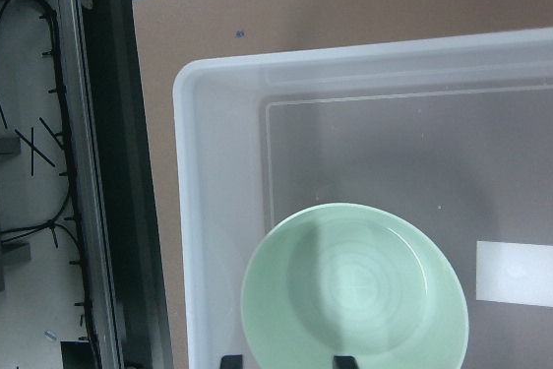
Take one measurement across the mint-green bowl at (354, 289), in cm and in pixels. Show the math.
Physical span ~ 12.5 cm
Edges: (242, 286), (460, 286)
Span in the image = 460 - 242 = 218 px
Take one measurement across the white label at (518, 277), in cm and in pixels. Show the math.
Physical span ~ 3.6 cm
Edges: (517, 304), (521, 243)
Span in the image = sqrt((521 - 517)**2 + (304 - 243)**2) = 61 px
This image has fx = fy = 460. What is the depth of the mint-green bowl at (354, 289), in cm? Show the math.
Distance = focal length * physical span / span in the image = 460 * 12.5 / 218 = 26.4 cm
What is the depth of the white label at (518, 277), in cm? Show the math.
Distance = focal length * physical span / span in the image = 460 * 3.6 / 61 = 27.1 cm
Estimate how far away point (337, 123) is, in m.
0.29
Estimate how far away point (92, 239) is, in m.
1.20
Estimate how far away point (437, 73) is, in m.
0.26
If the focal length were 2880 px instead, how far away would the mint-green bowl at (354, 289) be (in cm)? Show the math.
Distance = focal length * physical span / span in the image = 2880 * 12.5 / 218 = 165.1 cm
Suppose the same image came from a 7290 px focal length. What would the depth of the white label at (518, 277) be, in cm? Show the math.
Distance = focal length * physical span / span in the image = 7290 * 3.6 / 61 = 430.2 cm
